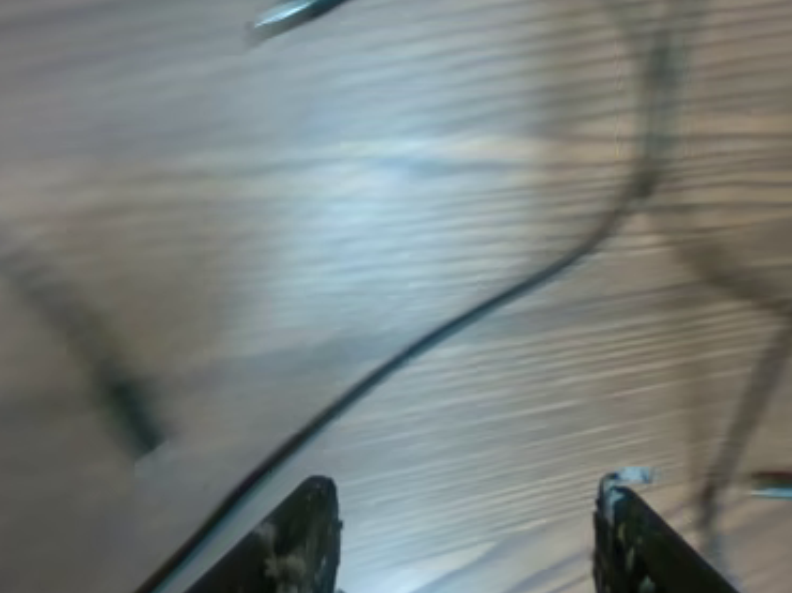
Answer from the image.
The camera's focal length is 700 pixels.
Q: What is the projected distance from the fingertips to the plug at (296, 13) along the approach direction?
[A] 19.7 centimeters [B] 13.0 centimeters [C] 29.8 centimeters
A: A
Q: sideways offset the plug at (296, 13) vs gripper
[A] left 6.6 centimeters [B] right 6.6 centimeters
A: A
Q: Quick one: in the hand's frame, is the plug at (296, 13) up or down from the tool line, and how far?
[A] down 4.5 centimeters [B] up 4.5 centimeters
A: B
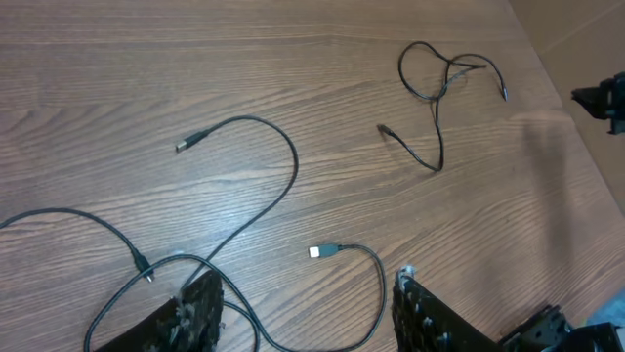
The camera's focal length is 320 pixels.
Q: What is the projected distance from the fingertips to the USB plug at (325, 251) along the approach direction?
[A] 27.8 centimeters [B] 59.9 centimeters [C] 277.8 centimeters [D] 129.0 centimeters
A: A
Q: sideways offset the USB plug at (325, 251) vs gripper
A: Right 1.7 centimeters
